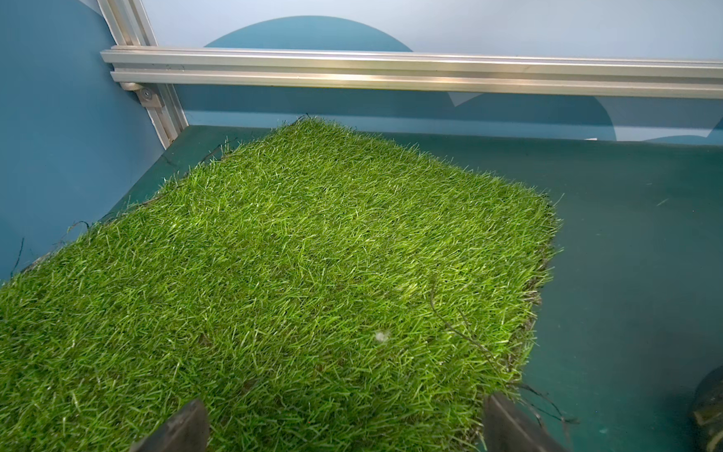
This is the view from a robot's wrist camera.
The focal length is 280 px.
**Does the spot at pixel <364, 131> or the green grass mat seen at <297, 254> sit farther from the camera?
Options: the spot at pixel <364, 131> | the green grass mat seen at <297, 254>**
the spot at pixel <364, 131>

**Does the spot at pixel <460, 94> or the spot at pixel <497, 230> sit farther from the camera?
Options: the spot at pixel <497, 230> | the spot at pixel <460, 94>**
the spot at pixel <460, 94>

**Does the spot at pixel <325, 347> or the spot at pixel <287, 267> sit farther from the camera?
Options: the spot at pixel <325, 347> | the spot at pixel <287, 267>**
the spot at pixel <287, 267>

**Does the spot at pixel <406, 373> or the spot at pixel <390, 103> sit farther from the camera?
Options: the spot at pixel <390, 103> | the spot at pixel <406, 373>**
the spot at pixel <390, 103>

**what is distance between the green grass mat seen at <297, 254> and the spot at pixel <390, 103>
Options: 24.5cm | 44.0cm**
24.5cm

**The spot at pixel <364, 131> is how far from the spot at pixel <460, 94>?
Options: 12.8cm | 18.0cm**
12.8cm

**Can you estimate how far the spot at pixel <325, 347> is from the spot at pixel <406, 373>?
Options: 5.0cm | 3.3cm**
5.0cm

